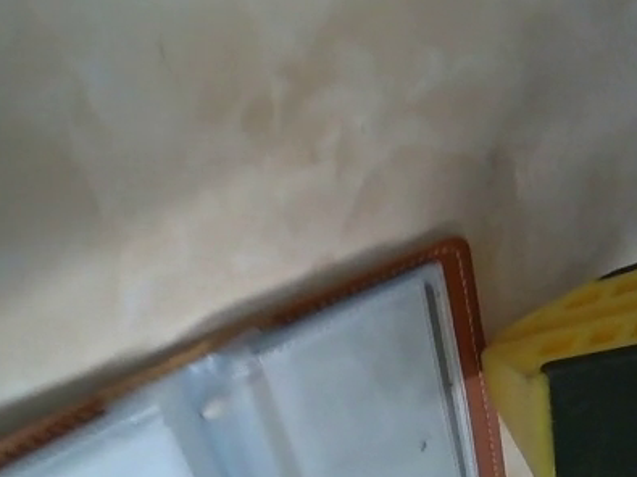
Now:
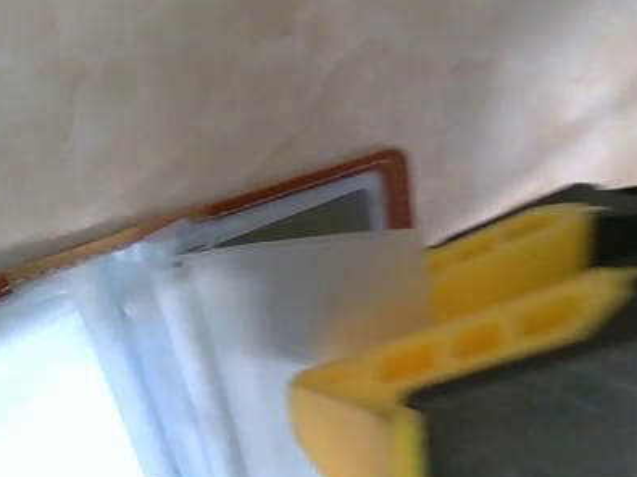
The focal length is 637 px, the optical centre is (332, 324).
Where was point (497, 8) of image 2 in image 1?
[534, 87]
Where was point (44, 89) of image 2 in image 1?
[92, 258]
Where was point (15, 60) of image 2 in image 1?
[65, 239]
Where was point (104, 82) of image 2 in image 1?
[144, 241]
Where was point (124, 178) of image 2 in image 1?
[171, 318]
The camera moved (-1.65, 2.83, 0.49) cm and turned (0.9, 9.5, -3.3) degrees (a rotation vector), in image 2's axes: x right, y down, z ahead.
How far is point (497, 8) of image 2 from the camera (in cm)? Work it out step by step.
Match in image 1: (534, 87)
Lens distortion: small
With the camera's turn undone = (534, 87) rotated by (-0.9, -9.5, 3.3) degrees = (434, 116)
Parallax in y = 116 - 8 = 108 px
Pixels from centre = 116 - 324 = -208 px
Depth = (focal length * move down - pixels from centre * move ahead) / parallax = (637 * 2.83 - (-208) * 0.49) / 108 = (1802.71 - (-101.92)) / 108 = 1904.63 / 108 = 17.6 cm
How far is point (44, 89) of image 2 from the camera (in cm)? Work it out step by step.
Match in image 1: (92, 258)
Lens distortion: small
With the camera's turn undone = (92, 258) rotated by (-0.9, -9.5, 3.3) degrees = (-33, 245)
Parallax in y = 245 - 89 = 156 px
Pixels from centre = 245 - 324 = -79 px
Depth = (focal length * move down - pixels from centre * move ahead) / parallax = (637 * 2.83 - (-79) * 0.49) / 156 = (1802.71 - (-38.71)) / 156 = 1841.42 / 156 = 11.8 cm
